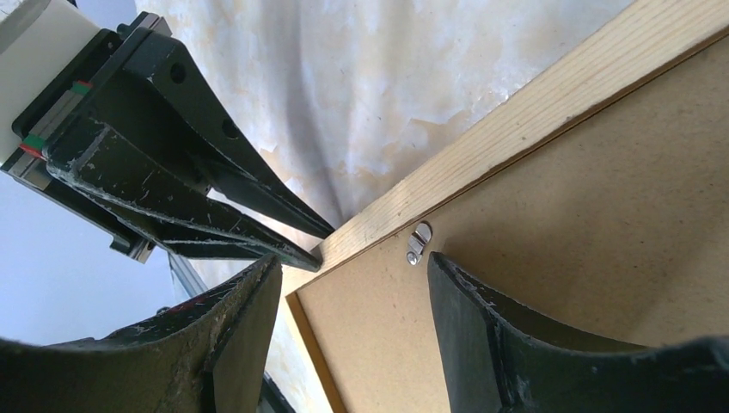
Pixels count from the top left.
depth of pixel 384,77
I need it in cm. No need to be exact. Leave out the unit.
16

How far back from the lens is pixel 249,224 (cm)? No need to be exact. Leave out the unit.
17

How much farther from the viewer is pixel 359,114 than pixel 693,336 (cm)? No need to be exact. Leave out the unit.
9

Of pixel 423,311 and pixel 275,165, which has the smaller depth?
pixel 423,311

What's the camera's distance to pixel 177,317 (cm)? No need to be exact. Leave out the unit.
8

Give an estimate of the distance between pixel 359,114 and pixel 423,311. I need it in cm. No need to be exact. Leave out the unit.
10

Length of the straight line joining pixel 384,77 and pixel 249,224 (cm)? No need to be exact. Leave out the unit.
9

